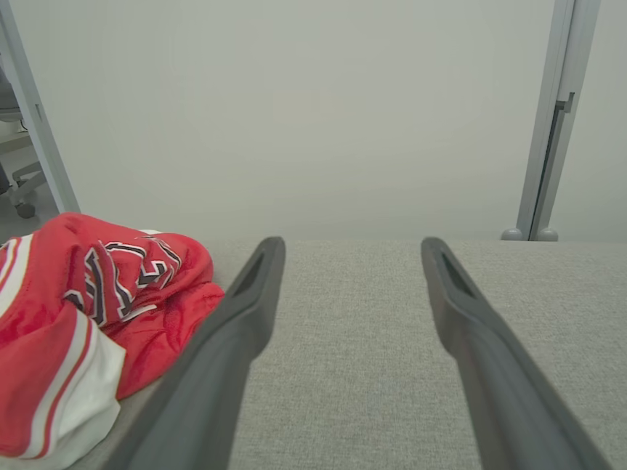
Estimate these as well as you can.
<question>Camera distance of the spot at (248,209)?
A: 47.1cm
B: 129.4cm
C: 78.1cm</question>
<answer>C</answer>
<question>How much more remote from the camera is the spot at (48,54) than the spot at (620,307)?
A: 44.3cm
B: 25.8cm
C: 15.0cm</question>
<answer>A</answer>
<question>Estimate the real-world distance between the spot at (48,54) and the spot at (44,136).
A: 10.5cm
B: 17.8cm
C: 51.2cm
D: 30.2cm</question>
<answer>B</answer>
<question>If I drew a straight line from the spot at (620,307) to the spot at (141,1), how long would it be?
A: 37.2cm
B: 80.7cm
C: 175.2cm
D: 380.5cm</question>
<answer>B</answer>
